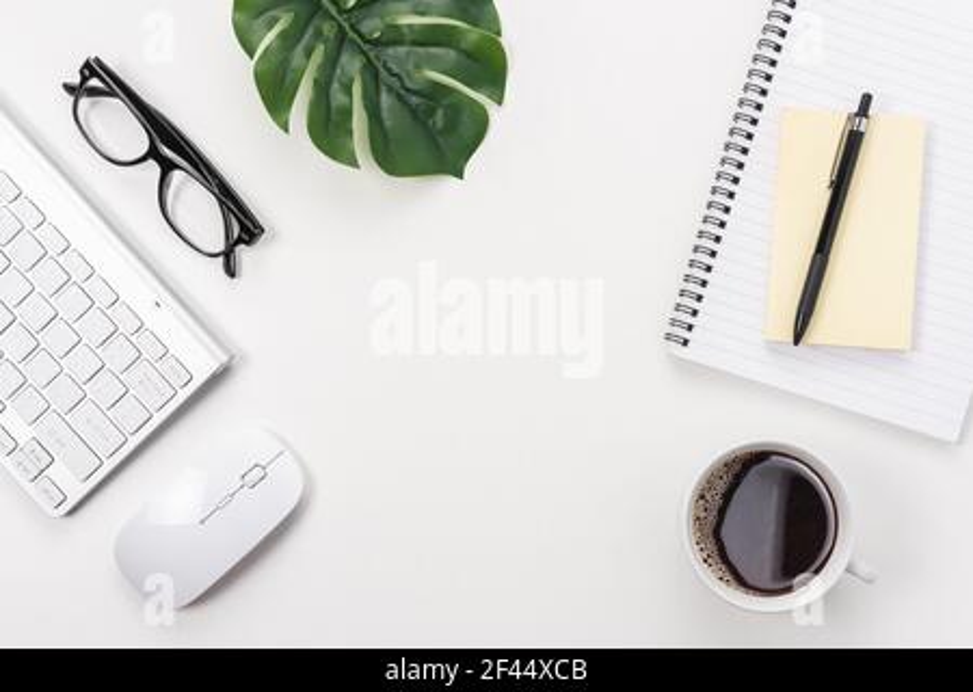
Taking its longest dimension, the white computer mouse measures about 0.112 metres.
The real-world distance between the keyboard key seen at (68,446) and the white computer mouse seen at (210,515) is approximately 0.087 metres.
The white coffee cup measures 0.086 metres across.
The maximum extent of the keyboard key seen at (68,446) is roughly 0.041 metres.
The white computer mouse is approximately 0.055 metres in width.
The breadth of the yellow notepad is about 0.077 metres.
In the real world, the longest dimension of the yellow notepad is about 0.124 metres.
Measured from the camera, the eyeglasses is 1.021 metres away.
